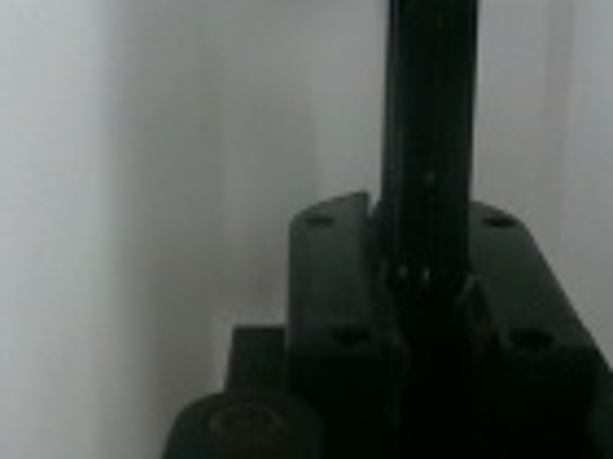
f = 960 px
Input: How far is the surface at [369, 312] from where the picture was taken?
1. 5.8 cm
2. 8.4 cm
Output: 2.
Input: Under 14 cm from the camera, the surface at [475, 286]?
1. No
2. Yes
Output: 2.
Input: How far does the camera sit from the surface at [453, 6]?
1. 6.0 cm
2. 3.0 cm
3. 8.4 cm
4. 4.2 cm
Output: 3.
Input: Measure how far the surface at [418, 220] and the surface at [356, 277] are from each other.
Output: 0.8 cm
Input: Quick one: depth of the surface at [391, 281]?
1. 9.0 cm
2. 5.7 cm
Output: 1.
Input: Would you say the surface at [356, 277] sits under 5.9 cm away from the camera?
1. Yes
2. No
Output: 2.
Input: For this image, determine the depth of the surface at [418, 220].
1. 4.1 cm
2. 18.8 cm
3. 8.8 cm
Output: 3.
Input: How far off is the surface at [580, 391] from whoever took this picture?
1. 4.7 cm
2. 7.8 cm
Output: 2.
